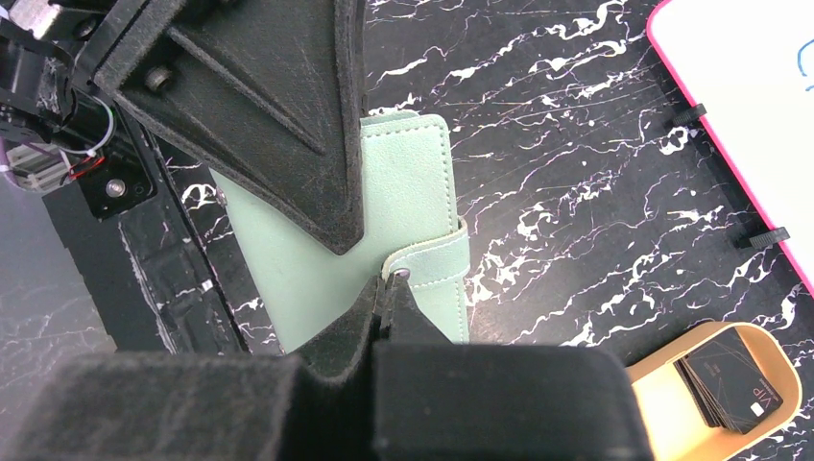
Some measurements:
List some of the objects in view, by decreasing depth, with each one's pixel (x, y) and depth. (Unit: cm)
1. whiteboard with pink frame: [750, 63]; 41.2 cm
2. black card: [724, 365]; 40.6 cm

